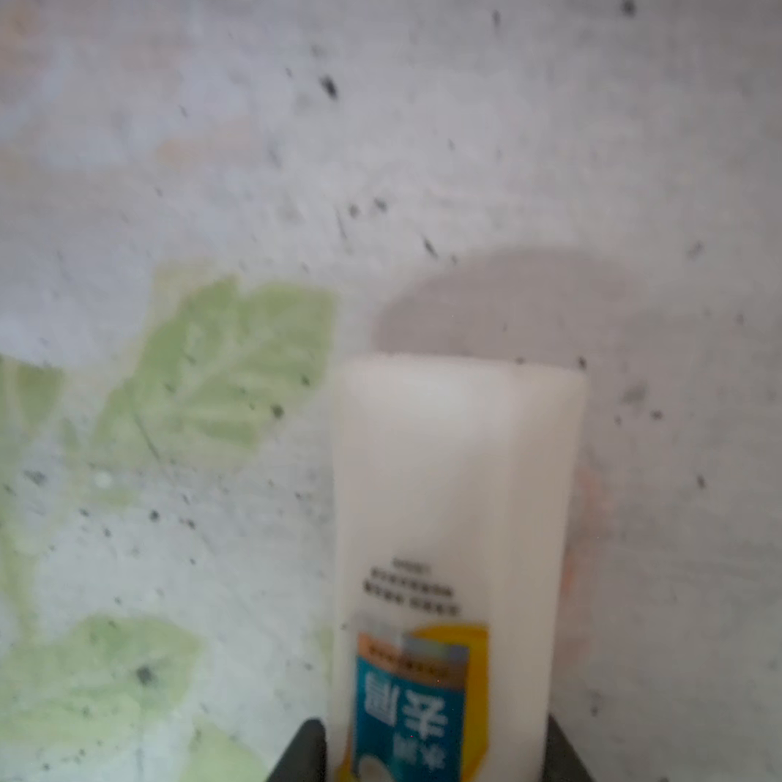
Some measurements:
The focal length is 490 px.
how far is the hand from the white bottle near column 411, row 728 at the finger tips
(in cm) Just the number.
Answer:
2.7
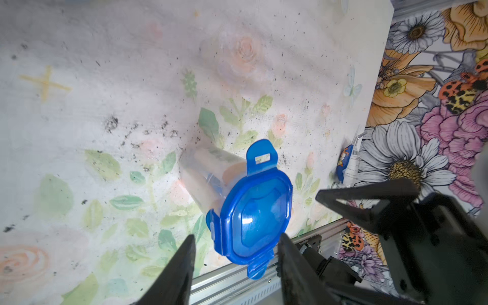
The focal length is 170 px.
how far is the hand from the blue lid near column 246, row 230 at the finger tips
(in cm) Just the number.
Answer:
5.7
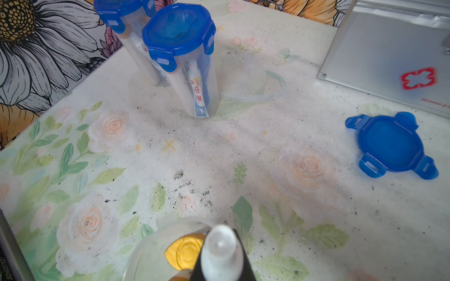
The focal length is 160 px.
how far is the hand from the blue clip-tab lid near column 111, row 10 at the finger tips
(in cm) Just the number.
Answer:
30.1
